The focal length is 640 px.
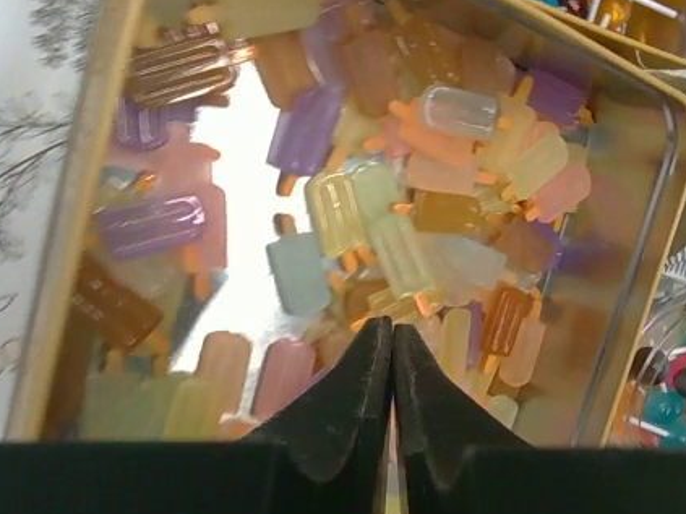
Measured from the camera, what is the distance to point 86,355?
17.9cm

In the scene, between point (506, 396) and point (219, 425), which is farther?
point (506, 396)

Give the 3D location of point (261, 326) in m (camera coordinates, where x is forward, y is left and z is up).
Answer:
(0.211, 0.026, -0.023)

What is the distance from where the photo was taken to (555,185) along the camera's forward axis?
0.782 ft

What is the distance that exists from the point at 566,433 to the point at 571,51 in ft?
0.46

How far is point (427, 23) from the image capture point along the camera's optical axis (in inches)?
7.65

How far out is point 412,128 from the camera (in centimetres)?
20.6

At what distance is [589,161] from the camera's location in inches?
9.57

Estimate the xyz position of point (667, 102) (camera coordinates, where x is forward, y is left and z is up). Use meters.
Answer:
(0.206, -0.110, 0.052)

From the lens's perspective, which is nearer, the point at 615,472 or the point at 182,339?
the point at 615,472

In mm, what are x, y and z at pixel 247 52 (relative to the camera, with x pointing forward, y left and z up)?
(178, 26, 56)

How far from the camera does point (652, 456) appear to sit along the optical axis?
32mm

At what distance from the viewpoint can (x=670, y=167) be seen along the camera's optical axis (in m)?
0.21

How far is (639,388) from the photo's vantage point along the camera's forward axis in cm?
24.9

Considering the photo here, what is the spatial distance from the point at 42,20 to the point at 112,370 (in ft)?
0.31

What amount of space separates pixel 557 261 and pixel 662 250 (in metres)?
0.05

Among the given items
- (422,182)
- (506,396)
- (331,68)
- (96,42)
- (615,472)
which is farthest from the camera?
(506,396)

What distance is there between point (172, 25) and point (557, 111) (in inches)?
5.42

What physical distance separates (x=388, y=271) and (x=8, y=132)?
0.380 ft

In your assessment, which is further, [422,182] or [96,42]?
[422,182]

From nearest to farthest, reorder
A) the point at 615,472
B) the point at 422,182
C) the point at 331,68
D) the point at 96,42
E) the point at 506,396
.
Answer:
1. the point at 615,472
2. the point at 96,42
3. the point at 331,68
4. the point at 422,182
5. the point at 506,396

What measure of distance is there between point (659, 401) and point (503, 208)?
0.11 meters

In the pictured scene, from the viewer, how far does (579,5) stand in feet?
0.73
